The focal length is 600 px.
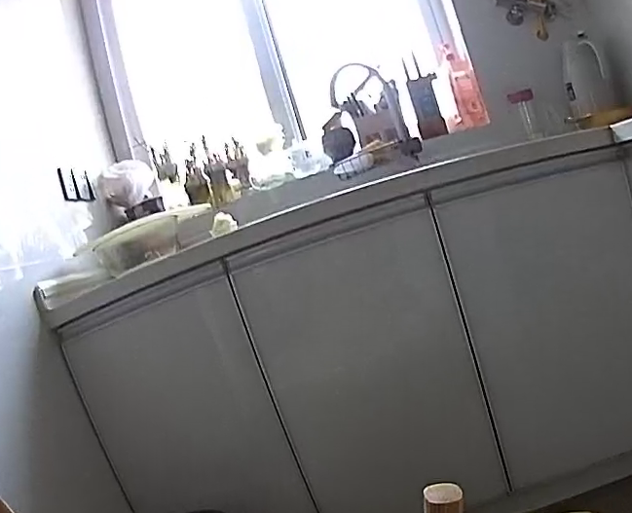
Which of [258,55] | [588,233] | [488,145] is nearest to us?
[588,233]

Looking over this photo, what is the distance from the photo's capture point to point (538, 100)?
1600 millimetres

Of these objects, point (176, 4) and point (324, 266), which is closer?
point (324, 266)

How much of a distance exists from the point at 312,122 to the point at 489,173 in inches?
32.13

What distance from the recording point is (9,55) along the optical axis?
1322 millimetres

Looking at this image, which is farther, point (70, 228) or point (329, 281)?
point (70, 228)

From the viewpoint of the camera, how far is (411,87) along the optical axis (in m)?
1.675

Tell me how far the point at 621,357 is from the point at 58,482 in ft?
3.794

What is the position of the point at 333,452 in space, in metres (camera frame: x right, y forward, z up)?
(0.030, 1.172, -0.393)

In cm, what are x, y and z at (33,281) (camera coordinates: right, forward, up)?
(-60.8, 119.2, -2.0)

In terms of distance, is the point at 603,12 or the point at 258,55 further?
the point at 258,55

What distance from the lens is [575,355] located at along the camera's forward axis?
112.9cm

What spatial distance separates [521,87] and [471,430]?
101.3 cm

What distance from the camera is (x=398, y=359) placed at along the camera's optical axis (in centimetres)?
115.3

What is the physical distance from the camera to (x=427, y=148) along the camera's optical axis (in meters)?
1.619

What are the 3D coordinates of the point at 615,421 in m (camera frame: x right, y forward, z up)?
(0.639, 1.134, -0.340)

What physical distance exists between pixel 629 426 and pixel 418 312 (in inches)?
21.16

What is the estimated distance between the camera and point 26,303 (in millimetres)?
1136

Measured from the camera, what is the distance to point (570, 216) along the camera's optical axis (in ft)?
3.648

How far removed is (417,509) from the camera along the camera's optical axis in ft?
3.843

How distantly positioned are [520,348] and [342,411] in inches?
14.93

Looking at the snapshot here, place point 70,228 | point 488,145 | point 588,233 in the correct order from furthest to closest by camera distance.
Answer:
1. point 488,145
2. point 70,228
3. point 588,233

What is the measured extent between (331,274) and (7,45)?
1.041 metres
